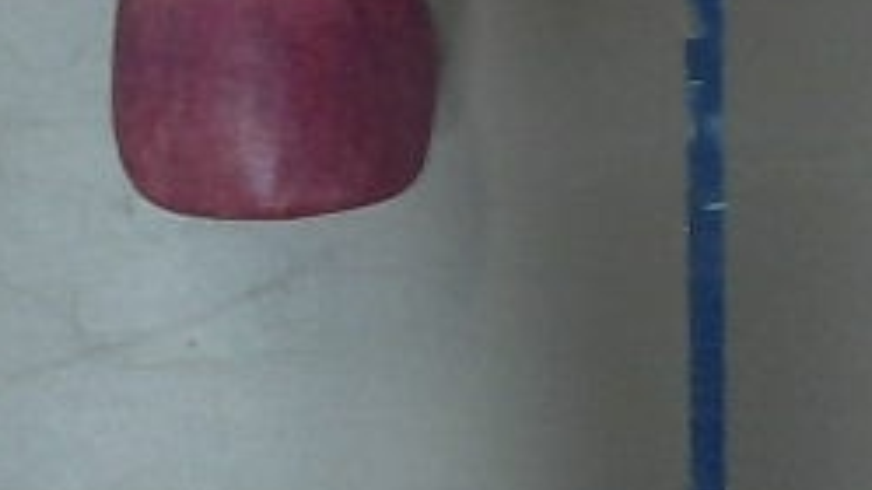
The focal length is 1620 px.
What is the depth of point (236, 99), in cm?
35.0
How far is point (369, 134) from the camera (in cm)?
35.8
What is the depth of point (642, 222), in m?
0.429
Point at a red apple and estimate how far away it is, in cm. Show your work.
Pixel: (274, 29)
Opposite edges: (113, 64), (436, 64)
Size in pixels = 436 − 113 = 323 px
Real size ≈ 7.3 cm
Depth = focal length × real size ÷ size in pixels = 1620 × 7.3 ÷ 323 = 36.6 cm
